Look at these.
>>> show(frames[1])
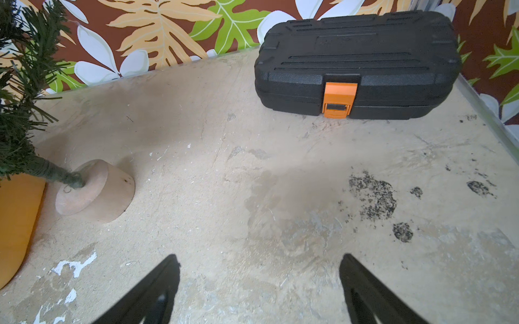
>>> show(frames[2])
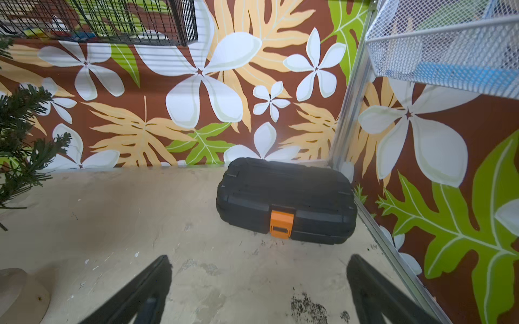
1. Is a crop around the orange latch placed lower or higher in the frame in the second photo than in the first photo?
lower
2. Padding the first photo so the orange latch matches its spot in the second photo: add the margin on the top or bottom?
top
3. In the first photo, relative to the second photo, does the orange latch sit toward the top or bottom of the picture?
top
